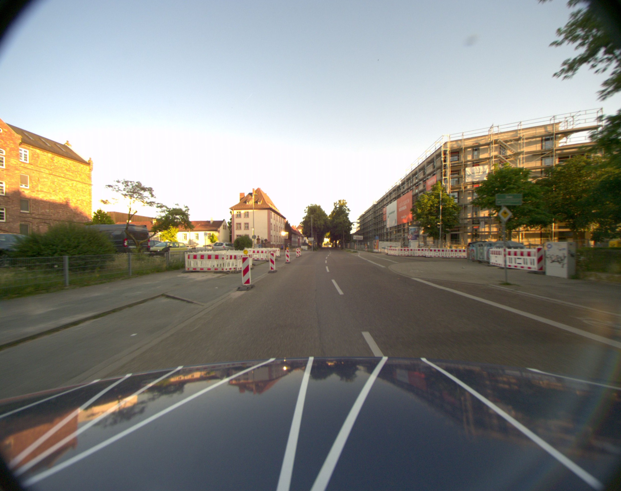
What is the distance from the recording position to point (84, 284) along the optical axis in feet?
27.1

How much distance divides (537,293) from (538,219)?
538 inches

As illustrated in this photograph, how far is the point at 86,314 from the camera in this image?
205 inches

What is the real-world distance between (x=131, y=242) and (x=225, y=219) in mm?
54550

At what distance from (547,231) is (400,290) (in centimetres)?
3436

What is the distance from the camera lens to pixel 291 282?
10.1 meters

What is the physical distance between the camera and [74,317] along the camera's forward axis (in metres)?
5.05

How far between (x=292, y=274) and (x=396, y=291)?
22.3 ft

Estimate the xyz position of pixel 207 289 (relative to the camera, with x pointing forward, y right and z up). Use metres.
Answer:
(8.46, -4.06, -1.60)

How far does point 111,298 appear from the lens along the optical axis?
6924mm

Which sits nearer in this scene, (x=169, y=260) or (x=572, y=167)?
(x=169, y=260)

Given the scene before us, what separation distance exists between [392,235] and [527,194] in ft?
143

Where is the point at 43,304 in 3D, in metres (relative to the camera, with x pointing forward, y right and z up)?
(6.22, -7.67, -1.60)

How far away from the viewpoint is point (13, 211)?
3191 centimetres

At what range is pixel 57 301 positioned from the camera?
657 cm

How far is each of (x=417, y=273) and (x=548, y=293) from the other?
487 centimetres

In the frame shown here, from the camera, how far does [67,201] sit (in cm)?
3897

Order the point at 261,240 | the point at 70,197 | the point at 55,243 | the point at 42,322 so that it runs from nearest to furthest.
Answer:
the point at 42,322 → the point at 55,243 → the point at 70,197 → the point at 261,240

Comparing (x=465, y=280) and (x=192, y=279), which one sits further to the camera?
(x=192, y=279)

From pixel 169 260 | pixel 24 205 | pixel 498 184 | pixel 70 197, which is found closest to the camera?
pixel 169 260

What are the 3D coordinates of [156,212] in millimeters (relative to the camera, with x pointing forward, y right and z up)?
(14688, -10489, 2363)

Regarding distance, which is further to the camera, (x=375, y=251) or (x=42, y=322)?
(x=375, y=251)

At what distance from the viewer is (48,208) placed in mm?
36369
